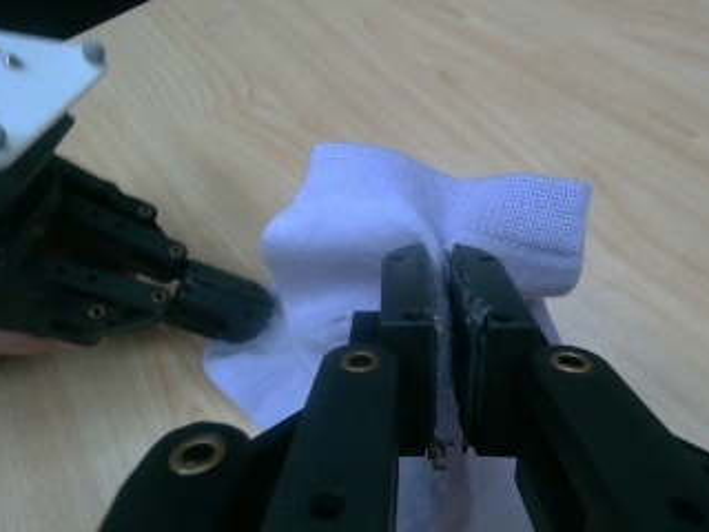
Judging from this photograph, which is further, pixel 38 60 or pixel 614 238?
pixel 614 238

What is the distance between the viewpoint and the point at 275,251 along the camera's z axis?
0.103 m

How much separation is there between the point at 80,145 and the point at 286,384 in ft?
0.789

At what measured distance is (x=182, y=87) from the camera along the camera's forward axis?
0.352m

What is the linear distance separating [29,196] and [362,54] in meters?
0.235

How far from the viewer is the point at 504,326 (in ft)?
0.240

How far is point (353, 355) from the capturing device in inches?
2.92

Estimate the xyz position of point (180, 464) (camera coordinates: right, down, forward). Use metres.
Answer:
(-0.021, 0.024, 0.058)

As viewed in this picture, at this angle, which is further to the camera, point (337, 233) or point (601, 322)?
point (601, 322)

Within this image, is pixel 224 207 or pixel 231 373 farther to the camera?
pixel 224 207

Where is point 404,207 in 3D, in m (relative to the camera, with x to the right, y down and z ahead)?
(0.011, -0.012, 0.100)

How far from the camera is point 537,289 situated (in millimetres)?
107

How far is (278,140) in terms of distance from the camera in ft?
0.991

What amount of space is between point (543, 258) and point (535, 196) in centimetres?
1.4

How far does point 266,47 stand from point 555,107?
0.701 feet

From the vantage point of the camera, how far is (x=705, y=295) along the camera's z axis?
19.6 cm

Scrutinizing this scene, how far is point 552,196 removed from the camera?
99mm
